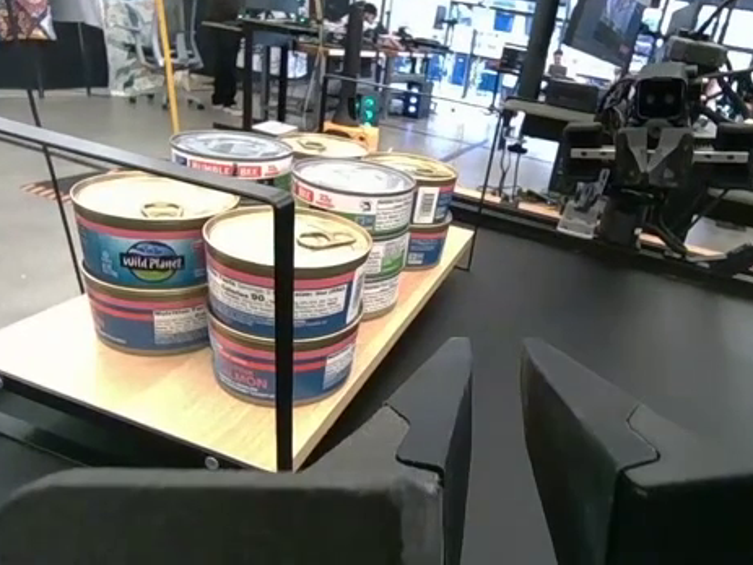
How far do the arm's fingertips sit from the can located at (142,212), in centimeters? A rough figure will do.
around 24 centimeters
